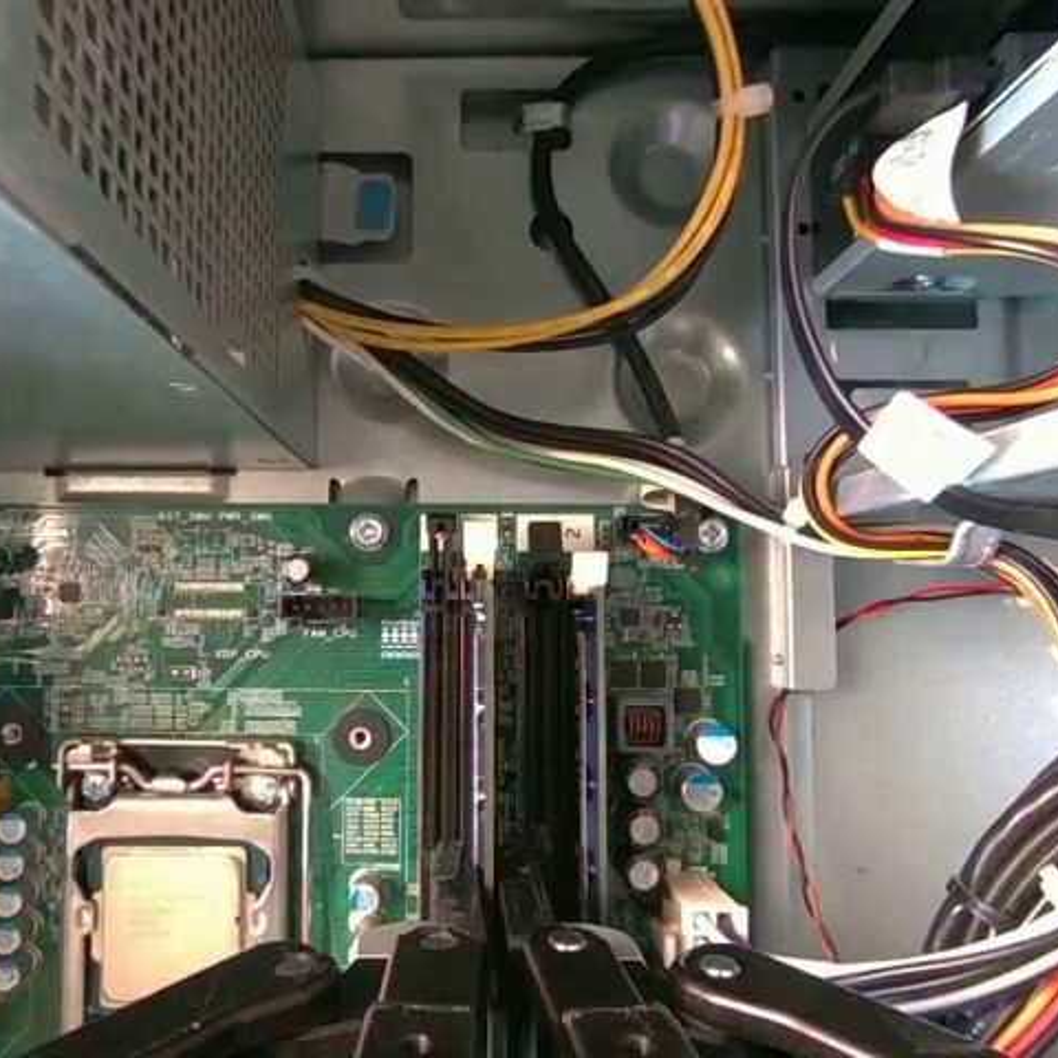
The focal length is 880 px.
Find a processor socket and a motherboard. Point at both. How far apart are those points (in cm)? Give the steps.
Processor socket: at (181, 836), depth ≈ 17.8 cm
Motherboard: at (69, 754), depth ≈ 18.2 cm
Difference across the image ≈ 2.9 cm
Depth difference = 18.2 − 17.8 = 0.4 cm
Distance = √(difference across the image² + depth difference²) = √(2.9² + 0.4²) = 2.9 cm
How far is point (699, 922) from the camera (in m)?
0.157
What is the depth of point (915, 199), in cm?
13.2
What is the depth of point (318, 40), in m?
0.201
